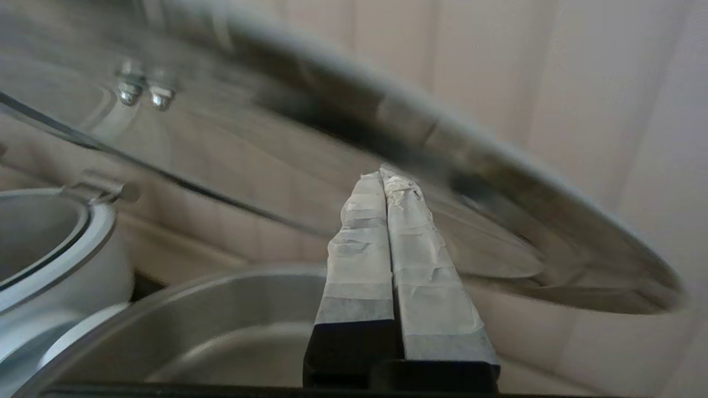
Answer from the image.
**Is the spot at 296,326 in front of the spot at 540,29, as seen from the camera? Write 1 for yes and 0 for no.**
0

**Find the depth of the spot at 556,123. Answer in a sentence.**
Its depth is about 25.6 centimetres.

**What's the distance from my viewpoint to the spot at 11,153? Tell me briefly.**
Around 81.4 centimetres.

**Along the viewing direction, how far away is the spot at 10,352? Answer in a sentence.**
It's about 28.8 centimetres away.

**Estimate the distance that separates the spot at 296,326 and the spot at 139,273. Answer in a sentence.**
It's about 30.0 centimetres.

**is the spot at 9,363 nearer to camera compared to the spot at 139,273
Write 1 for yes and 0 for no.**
1

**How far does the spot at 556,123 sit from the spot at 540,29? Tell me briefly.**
approx 6.7 centimetres

